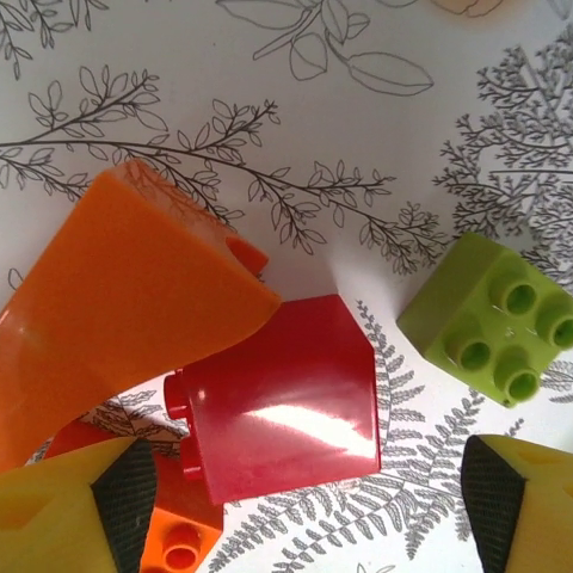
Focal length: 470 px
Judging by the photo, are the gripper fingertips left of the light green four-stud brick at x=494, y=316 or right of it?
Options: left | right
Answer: left
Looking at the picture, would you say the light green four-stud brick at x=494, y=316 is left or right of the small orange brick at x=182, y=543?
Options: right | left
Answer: right
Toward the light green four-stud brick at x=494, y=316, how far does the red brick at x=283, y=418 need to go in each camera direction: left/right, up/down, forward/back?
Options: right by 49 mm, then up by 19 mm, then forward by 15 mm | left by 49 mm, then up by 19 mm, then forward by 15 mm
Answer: right by 49 mm, then up by 19 mm, then forward by 15 mm
